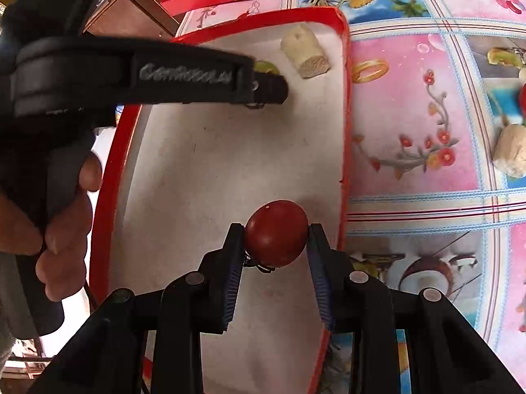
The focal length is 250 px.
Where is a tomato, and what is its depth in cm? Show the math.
Position in the image: (277, 228)
Edge pixels: (274, 267), (277, 200)
Apparent size = √((277 − 274)² + (267 − 200)²) = 67 px
Actual size ≈ 3.1 cm
Distance from the camera = focal length × actual size / apparent size = 250 × 3.1 / 67 = 11.6 cm
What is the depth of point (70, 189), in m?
0.080
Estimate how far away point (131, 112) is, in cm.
21.9
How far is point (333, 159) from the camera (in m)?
0.154
